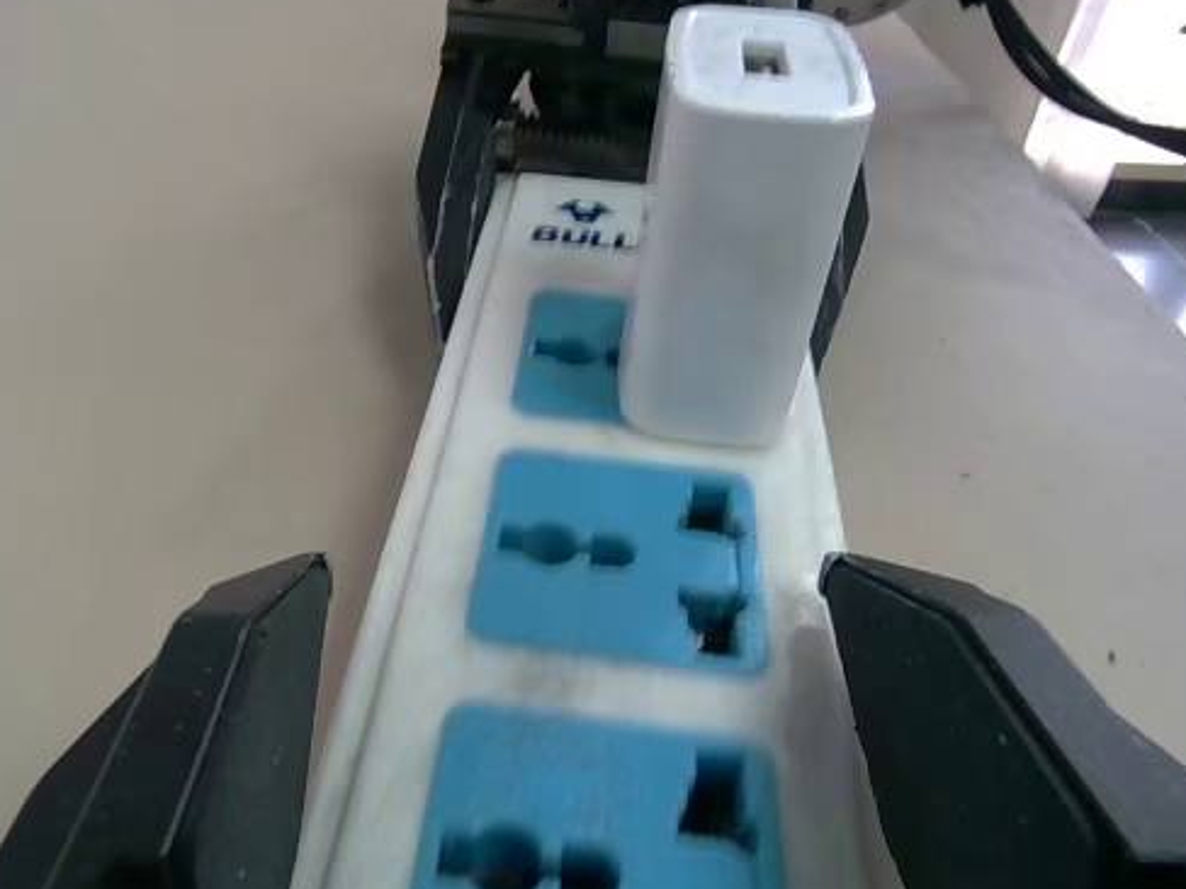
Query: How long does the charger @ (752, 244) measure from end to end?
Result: 2.2 inches.
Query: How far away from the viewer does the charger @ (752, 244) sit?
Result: 4.5 inches.
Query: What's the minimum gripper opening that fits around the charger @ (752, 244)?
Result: 0.9 inches.
